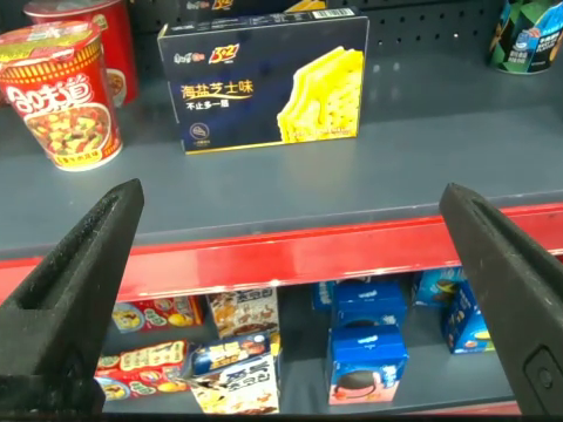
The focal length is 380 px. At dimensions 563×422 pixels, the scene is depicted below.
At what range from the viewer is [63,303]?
77mm

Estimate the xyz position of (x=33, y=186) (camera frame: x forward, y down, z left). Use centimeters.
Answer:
(32.0, -2.1, 21.1)

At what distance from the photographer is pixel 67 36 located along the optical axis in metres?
0.291

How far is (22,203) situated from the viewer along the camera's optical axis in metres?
0.305

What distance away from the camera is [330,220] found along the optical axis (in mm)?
285

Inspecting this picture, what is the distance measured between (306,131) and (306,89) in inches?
1.56

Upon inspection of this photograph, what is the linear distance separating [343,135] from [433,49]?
24.6 centimetres

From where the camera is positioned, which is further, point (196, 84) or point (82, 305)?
point (196, 84)

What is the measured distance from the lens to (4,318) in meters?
0.072

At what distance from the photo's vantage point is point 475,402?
1.903 feet

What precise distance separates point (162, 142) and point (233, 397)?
342mm

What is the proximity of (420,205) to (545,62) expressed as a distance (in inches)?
11.34

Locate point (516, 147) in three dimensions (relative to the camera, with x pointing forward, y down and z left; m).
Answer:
(0.347, -0.056, -0.204)

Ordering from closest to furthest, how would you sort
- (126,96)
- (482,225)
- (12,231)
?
(482,225) → (12,231) → (126,96)

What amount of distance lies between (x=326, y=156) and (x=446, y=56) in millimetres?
269

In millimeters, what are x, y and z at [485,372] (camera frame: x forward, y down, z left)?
(611, 250, -315)

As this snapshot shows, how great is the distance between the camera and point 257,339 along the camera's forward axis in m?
0.489

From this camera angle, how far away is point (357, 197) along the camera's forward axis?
29.9cm

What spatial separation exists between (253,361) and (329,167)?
0.270 meters

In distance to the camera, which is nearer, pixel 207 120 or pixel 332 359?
pixel 207 120

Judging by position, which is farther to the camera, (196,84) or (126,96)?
(126,96)

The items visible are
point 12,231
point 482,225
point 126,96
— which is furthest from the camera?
point 126,96

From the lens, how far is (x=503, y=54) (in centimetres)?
44.4
